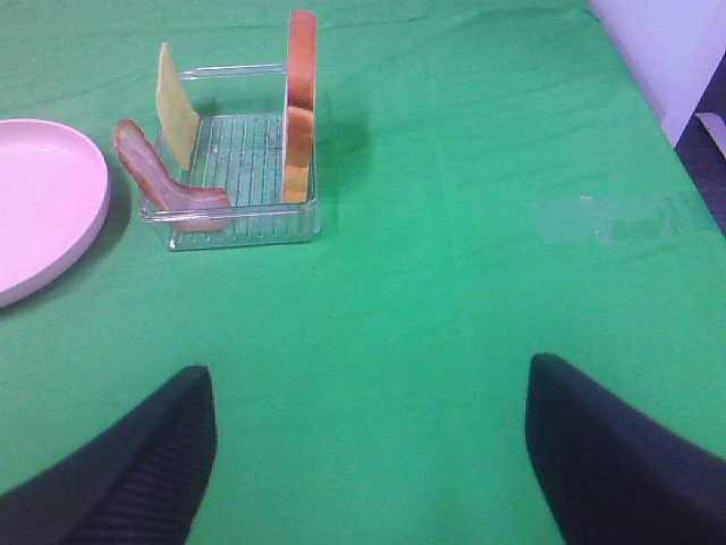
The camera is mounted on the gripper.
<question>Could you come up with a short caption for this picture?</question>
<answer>A small metal basket of food-like items sits near a pink dish on a green surface.</answer>
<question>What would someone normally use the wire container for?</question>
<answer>It's normally used for holding or carrying small items together.</answer>
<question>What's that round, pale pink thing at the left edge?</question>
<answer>A pink plate</answer>
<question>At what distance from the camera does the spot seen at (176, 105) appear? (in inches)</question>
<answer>20.3 in.</answer>
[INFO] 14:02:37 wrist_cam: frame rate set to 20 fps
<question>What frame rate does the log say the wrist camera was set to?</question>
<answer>The log says the frame rate was set to 20 fps.</answer>
